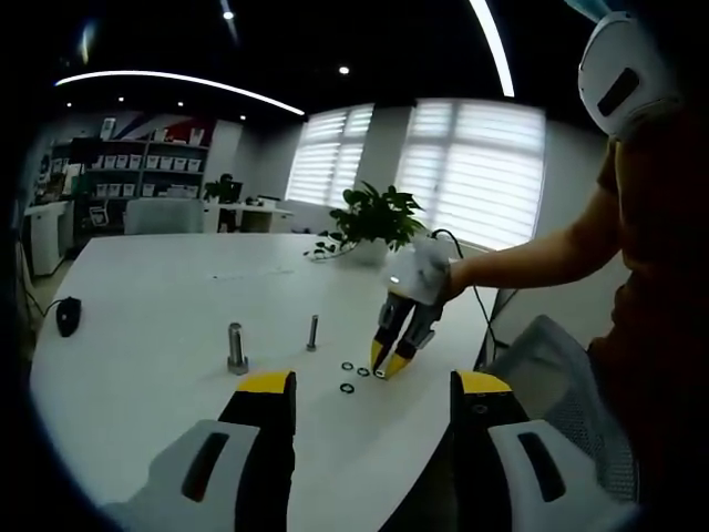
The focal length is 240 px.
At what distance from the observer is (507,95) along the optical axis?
1.694 meters

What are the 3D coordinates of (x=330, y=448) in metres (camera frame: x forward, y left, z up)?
(0.189, 0.035, -0.181)

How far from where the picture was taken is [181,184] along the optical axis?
9.324ft

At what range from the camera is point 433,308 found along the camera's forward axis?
11.35 inches

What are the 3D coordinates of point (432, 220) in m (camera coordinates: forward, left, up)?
(2.453, -0.740, 0.571)

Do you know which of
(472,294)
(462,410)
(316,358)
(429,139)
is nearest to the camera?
(462,410)

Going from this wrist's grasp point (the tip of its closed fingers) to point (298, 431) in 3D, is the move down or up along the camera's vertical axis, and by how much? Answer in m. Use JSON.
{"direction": "down", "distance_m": 0.111}

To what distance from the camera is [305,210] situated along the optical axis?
3.609m

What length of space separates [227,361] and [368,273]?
2.265 ft

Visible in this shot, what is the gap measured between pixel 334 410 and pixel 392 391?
0.095 m

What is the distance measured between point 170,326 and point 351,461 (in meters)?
0.337

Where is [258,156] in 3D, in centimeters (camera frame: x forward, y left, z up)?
(417.2, 225.2, 244.1)

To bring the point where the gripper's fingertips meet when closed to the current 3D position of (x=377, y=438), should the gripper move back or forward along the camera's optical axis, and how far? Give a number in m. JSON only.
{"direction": "forward", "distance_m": 0.099}

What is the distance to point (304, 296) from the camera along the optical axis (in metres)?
0.553

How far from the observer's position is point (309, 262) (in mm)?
883

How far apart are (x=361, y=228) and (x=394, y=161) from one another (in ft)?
6.670

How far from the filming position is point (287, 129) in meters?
3.783

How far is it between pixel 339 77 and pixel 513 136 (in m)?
2.529

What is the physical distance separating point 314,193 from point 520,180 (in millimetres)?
2918

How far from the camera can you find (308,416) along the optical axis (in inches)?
8.89

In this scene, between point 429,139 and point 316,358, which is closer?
point 316,358

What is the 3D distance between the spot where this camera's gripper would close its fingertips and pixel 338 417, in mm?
167

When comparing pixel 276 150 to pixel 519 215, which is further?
pixel 276 150

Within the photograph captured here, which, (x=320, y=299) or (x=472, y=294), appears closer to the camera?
(x=320, y=299)

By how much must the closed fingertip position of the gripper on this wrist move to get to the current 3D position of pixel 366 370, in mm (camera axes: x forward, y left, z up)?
(220, 2, -92)

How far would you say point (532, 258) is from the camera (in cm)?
27.2

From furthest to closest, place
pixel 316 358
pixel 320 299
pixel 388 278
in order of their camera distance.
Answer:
1. pixel 320 299
2. pixel 316 358
3. pixel 388 278
